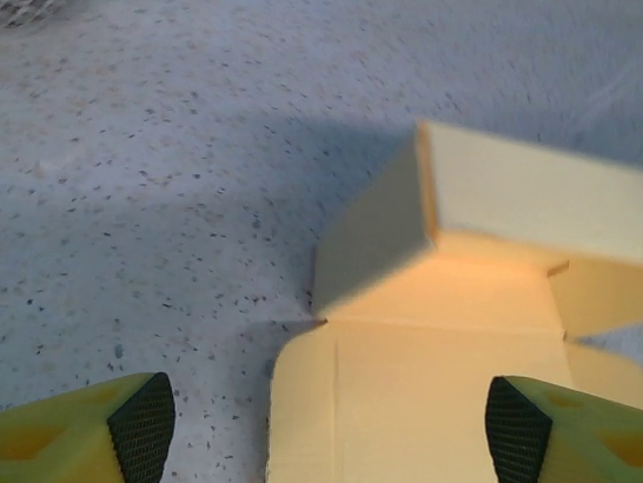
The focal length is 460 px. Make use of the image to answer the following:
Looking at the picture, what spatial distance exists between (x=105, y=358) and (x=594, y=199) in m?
0.197

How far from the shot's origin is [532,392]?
0.080m

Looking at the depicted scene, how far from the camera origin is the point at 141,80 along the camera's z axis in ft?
0.807

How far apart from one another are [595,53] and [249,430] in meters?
0.412

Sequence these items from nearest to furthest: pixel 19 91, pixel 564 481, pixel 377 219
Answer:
pixel 564 481, pixel 377 219, pixel 19 91

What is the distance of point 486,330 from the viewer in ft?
0.804

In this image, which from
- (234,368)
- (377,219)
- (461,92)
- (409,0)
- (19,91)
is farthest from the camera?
(409,0)

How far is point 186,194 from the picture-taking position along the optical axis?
0.744ft

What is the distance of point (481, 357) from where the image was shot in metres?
0.237

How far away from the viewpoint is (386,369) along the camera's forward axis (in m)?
0.218

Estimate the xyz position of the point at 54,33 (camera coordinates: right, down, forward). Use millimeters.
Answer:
(-144, -112, 242)

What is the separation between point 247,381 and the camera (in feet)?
0.657

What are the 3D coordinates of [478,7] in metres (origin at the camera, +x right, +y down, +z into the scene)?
(0.128, -0.191, 0.366)

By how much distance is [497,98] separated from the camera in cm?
32.7

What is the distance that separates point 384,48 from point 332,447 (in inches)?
9.93

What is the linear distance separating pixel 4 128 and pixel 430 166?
199mm

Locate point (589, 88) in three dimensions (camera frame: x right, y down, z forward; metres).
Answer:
(0.218, -0.124, 0.365)

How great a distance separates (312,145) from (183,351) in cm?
13.2

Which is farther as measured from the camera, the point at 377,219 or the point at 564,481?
the point at 377,219

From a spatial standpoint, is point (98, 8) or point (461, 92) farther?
point (461, 92)

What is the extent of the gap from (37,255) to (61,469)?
0.544 feet

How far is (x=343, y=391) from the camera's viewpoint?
8.16 inches

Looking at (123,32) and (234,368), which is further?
(123,32)
